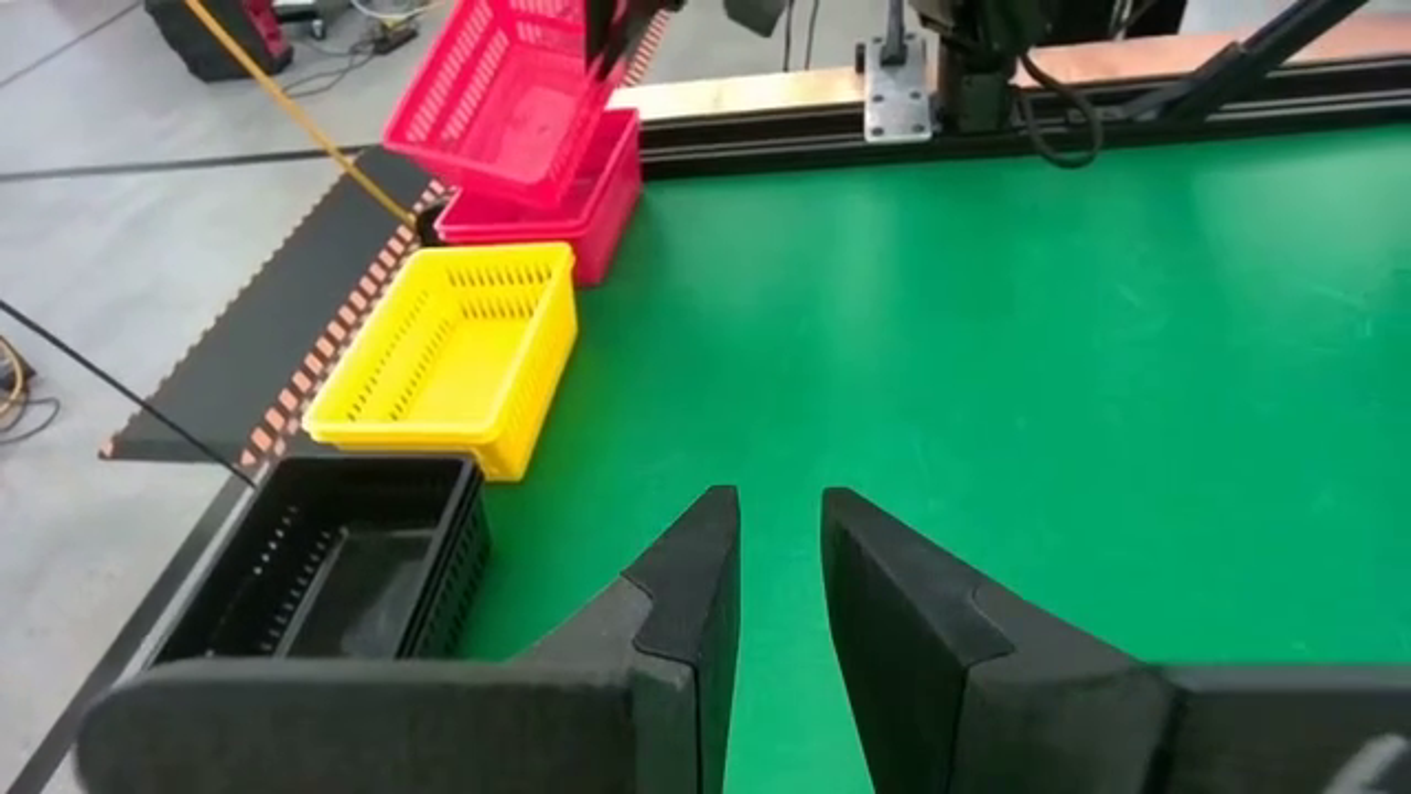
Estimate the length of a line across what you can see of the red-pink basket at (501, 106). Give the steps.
Actual span: about 12.6 cm
Edge pixels: (430, 50), (592, 131)
Apparent span = sqrt((592 - 430)^2 + (131 - 50)^2) = 181 px
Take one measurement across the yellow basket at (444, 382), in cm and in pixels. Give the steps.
Actual span: about 11.9 cm
Edge pixels: (372, 315), (556, 385)
Apparent span = sqrt((556 - 372)^2 + (385 - 315)^2) = 197 px
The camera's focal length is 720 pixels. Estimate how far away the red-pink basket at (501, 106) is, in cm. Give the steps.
Distance = focal length * actual span / apparent span = 720 * 12.6 / 181 = 50.1 cm
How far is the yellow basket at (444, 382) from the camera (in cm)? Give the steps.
Distance = focal length * actual span / apparent span = 720 * 11.9 / 197 = 43.5 cm
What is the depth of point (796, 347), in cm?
44.2
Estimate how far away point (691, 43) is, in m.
2.746
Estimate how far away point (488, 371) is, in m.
0.462
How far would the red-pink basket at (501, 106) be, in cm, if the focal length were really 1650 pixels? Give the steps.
Distance = focal length * actual span / apparent span = 1650 * 12.6 / 181 = 114.9 cm
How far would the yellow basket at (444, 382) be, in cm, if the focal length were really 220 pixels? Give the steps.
Distance = focal length * actual span / apparent span = 220 * 11.9 / 197 = 13.3 cm
